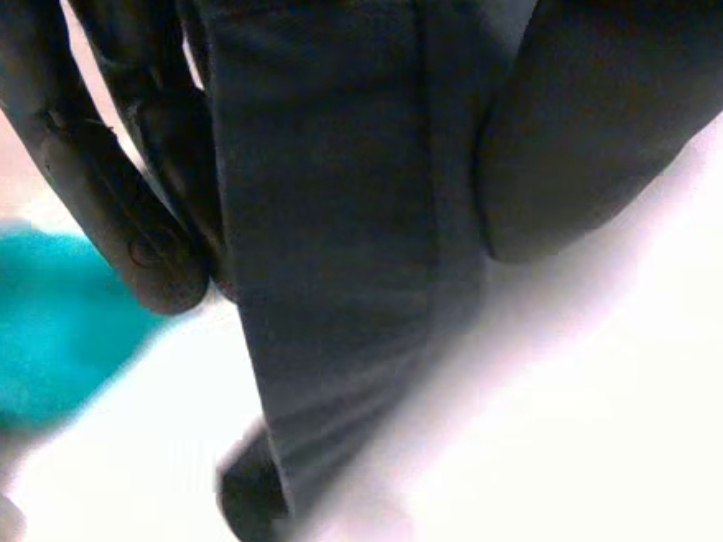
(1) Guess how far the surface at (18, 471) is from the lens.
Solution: Approx. 328 millimeters
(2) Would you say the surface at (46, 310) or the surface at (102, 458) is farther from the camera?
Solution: The surface at (46, 310)
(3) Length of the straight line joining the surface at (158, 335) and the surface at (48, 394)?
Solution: Approx. 70 millimeters
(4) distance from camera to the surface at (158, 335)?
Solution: Approx. 373 millimeters
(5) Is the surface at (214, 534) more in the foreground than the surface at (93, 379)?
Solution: Yes
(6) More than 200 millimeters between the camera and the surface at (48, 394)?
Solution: Yes
